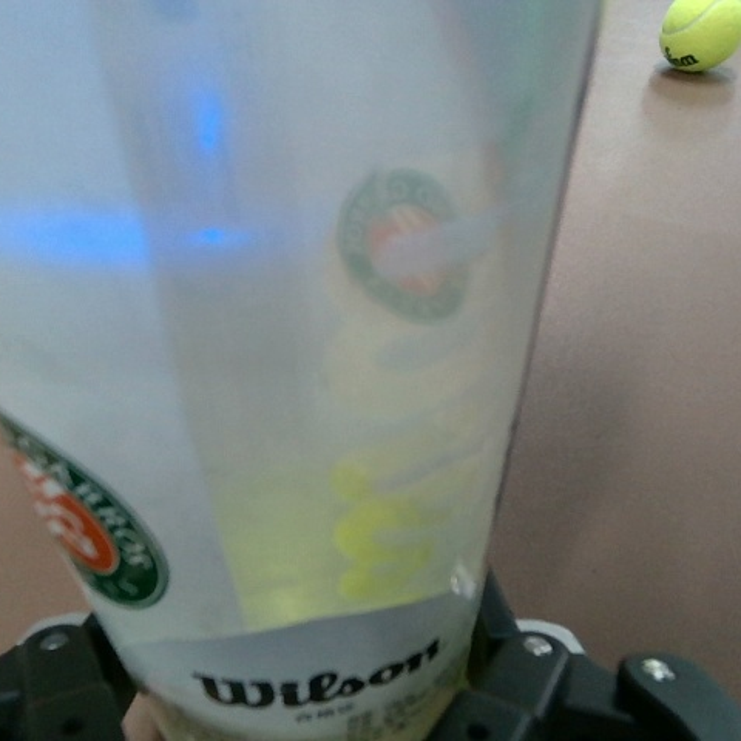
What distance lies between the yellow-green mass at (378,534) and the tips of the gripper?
9.0cm
